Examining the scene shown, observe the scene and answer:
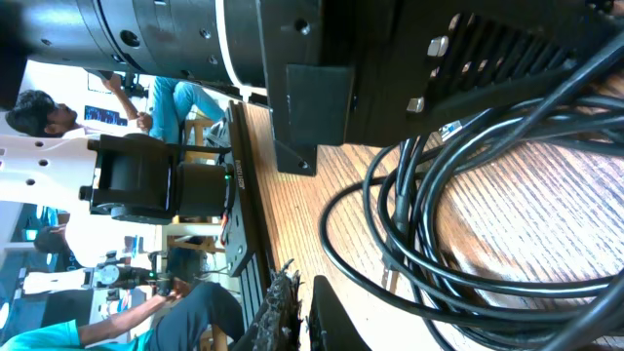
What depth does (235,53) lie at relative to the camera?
98 mm

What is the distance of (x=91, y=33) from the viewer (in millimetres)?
102

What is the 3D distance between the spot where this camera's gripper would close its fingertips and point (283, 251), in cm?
21.6

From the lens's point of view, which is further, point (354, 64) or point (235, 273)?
point (235, 273)

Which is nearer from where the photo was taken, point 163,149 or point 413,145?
point 413,145

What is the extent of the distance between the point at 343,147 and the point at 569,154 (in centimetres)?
14.3

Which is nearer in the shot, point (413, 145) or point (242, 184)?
point (413, 145)

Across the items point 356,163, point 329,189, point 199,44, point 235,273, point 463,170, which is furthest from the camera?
point 235,273

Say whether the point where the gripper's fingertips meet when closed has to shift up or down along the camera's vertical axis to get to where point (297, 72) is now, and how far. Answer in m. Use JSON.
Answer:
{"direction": "up", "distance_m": 0.058}

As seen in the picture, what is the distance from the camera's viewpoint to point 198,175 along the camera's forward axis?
34.8 centimetres

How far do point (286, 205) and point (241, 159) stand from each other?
0.365 feet

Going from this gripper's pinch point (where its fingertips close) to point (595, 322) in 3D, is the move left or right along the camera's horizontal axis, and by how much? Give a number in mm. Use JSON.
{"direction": "right", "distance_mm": 79}

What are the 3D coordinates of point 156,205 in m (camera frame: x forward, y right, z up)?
(0.310, -0.150, -0.031)

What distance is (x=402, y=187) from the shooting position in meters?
0.17

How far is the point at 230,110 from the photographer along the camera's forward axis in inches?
17.61

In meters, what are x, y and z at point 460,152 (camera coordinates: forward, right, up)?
(0.140, 0.067, 0.010)

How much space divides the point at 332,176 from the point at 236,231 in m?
0.15

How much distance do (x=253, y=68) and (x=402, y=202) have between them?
0.10m

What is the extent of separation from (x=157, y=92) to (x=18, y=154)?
5.711 feet

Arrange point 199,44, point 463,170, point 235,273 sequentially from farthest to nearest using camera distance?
point 235,273 → point 463,170 → point 199,44

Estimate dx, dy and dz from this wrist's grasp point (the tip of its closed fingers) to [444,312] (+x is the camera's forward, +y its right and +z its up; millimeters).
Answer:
(40, 58, -25)

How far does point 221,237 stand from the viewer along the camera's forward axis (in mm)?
394

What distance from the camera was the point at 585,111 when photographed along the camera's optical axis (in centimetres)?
10.9

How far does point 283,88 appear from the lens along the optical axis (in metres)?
0.08

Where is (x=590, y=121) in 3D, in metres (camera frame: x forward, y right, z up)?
(0.104, 0.093, 0.017)

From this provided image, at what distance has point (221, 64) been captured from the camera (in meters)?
0.10

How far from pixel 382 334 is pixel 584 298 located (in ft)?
0.34
